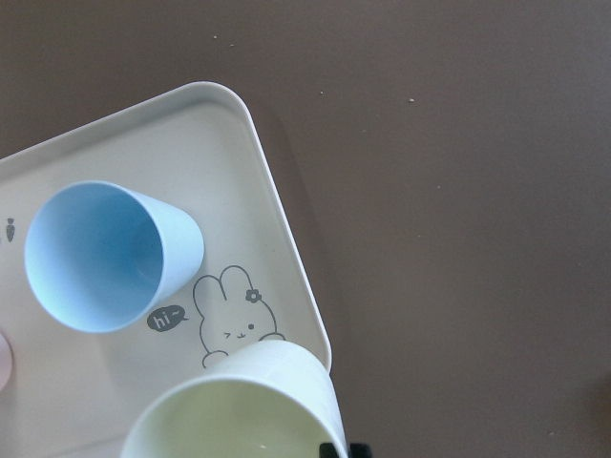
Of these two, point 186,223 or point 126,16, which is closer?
point 186,223

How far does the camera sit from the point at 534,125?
0.896ft

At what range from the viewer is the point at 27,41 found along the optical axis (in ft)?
1.028

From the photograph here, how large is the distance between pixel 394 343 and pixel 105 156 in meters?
0.233

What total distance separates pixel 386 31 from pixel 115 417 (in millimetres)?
318

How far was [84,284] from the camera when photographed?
0.808 feet

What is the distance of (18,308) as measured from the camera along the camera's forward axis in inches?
12.38

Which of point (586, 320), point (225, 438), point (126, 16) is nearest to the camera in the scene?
point (225, 438)

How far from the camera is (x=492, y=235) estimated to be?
0.276 metres

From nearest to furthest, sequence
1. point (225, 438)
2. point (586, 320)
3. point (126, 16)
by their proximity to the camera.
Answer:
point (225, 438) → point (586, 320) → point (126, 16)

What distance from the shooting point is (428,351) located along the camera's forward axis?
11.07 inches

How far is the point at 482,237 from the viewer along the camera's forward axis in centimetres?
27.7

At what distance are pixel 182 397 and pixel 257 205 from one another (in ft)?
0.435

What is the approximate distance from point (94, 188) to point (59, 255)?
0.043 meters

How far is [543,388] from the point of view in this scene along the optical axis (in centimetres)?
27.3

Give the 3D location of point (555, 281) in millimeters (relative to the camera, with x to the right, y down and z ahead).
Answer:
(153, 33, 272)

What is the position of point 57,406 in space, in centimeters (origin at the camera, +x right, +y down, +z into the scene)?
(-17.6, 12.7, 31.1)

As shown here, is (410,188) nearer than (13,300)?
Yes

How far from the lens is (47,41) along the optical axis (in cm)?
31.2

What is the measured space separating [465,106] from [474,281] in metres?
0.110

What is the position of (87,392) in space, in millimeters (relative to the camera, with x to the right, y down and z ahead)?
(-153, 116, 308)

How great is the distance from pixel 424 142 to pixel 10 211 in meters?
0.292

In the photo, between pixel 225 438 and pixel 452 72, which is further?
pixel 452 72
